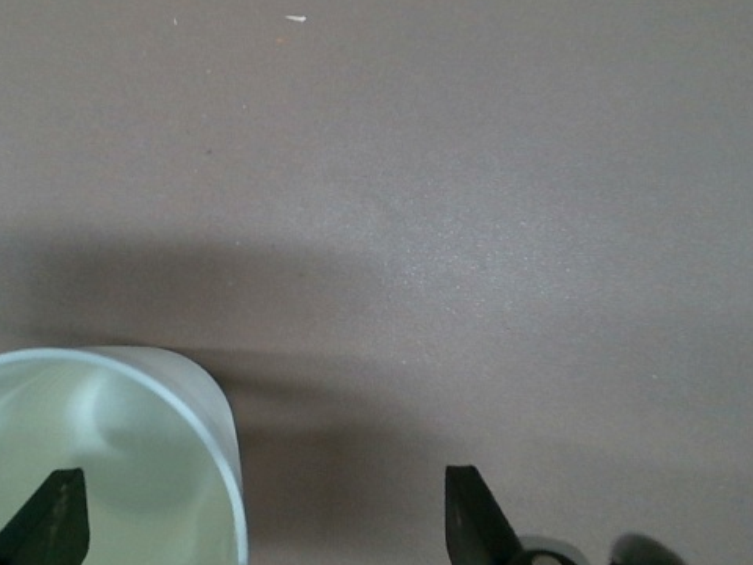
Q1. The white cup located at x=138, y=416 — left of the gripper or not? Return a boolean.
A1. true

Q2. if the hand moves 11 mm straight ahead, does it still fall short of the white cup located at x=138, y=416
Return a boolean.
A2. true

